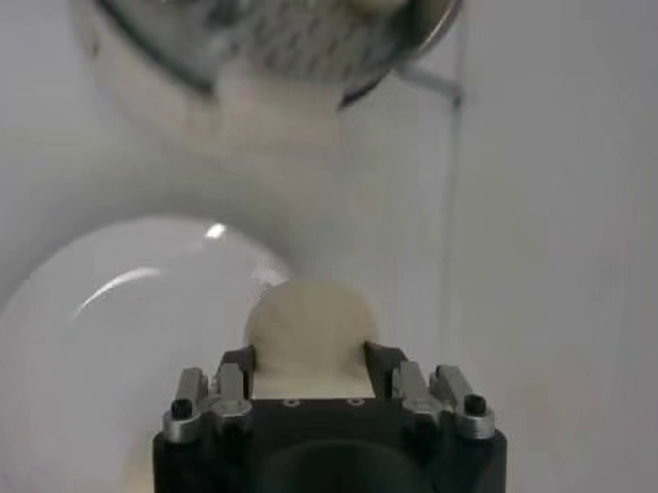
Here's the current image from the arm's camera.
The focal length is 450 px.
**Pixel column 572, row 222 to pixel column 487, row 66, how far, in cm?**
about 25.2 cm

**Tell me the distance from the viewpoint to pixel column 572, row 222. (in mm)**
about 478 mm

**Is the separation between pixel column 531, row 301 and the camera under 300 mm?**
no

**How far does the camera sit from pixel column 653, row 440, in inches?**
about 15.3 in

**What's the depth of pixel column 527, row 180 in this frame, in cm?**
about 52.9 cm

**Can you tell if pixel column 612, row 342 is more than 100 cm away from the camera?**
no

